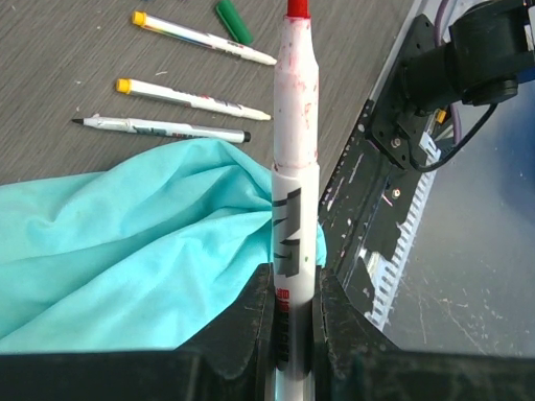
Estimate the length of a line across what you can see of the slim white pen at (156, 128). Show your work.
True size ≈ 13.3 cm
Opposite edges: (72, 119), (250, 138)
Apparent size = √((250 - 72)² + (138 - 119)²) = 179 px
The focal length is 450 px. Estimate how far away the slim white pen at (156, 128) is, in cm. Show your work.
Depth = focal length · true size / apparent size = 450 · 13.3 / 179 = 33.4 cm
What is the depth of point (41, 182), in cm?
27.2
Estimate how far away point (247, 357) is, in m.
0.07
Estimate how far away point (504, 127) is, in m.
0.65
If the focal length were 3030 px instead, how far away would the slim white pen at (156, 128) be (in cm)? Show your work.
Depth = focal length · true size / apparent size = 3030 · 13.3 / 179 = 225.1 cm
